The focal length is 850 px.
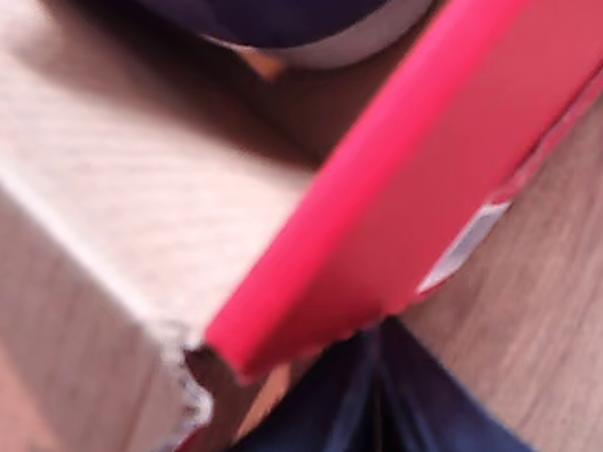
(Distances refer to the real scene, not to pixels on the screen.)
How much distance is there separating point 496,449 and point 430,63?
0.043 metres

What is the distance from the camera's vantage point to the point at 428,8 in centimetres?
19.1

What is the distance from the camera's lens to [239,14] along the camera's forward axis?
136 millimetres

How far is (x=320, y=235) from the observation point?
0.076 metres

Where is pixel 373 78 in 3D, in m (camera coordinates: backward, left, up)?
(-0.199, -0.017, 0.035)

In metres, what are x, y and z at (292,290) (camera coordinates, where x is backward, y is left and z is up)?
(-0.077, 0.001, -0.006)

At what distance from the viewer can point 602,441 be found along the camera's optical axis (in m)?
0.180

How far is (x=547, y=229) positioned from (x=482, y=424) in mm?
97

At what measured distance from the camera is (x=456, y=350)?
192mm

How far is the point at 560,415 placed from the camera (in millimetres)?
183

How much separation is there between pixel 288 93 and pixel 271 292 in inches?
5.28

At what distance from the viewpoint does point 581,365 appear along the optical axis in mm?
182

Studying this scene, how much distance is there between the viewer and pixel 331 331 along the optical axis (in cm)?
10.3
